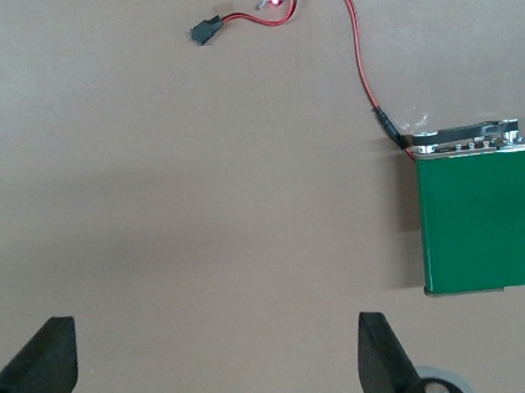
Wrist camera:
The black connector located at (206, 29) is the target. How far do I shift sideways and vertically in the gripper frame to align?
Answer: Left 1.6 in, then up 6.3 in
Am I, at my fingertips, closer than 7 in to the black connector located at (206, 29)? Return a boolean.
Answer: False
